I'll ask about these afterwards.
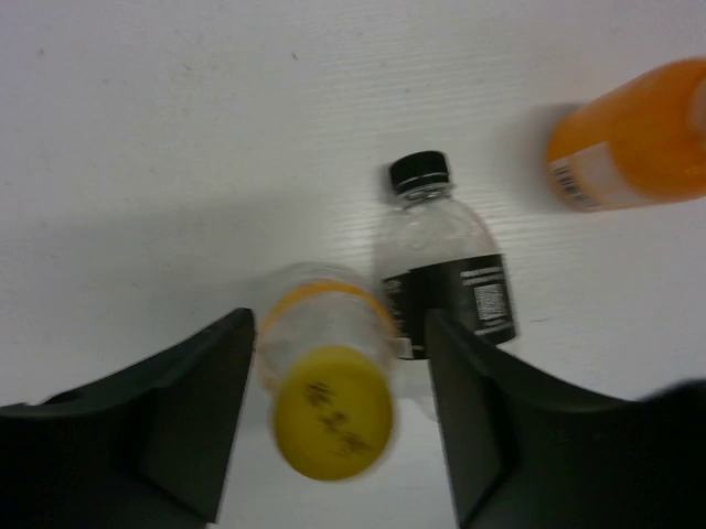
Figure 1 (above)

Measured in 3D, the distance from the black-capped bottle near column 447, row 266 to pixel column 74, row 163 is twenty centimetres.
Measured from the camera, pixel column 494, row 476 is eight centimetres away.
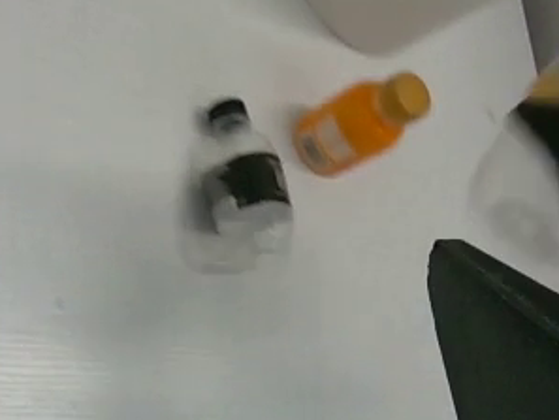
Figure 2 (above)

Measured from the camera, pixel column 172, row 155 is fifty-seven centimetres away.
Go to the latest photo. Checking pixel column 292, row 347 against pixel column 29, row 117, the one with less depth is pixel column 29, row 117.
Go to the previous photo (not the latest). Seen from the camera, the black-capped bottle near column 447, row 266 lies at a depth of nineteen centimetres.
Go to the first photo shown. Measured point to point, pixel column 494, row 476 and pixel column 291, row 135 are twenty centimetres apart.
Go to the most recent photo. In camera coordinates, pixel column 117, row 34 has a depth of fifty-seven centimetres.
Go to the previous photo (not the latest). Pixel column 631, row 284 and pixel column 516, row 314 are eight centimetres apart.
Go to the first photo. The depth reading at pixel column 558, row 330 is twenty-six centimetres.
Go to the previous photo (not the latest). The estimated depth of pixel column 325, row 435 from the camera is ten centimetres.
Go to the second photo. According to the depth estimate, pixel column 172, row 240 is fifty-four centimetres from the camera.
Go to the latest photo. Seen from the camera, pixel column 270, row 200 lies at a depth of fifty-three centimetres.
